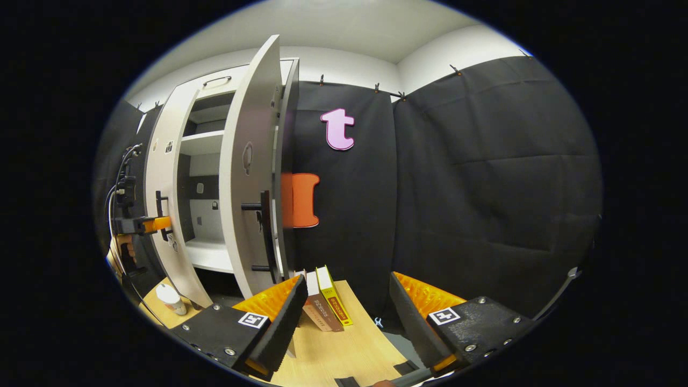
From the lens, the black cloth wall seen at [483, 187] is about 28.1 cm away.
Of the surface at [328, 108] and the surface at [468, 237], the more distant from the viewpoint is the surface at [328, 108].
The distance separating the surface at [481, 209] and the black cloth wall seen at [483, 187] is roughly 5.3 cm.
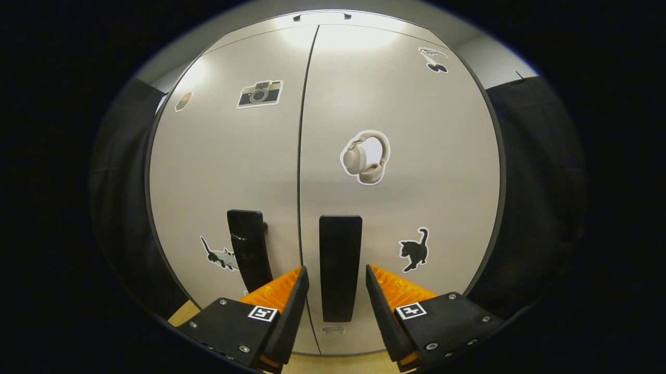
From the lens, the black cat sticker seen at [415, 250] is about 16.9 cm away.
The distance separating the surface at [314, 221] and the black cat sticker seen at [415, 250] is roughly 12.4 cm.
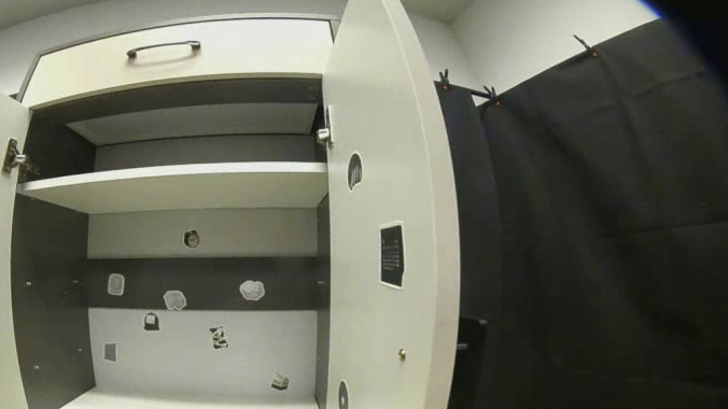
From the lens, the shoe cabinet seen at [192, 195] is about 30.0 cm away.
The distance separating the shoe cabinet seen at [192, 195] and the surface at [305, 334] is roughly 21.2 cm.
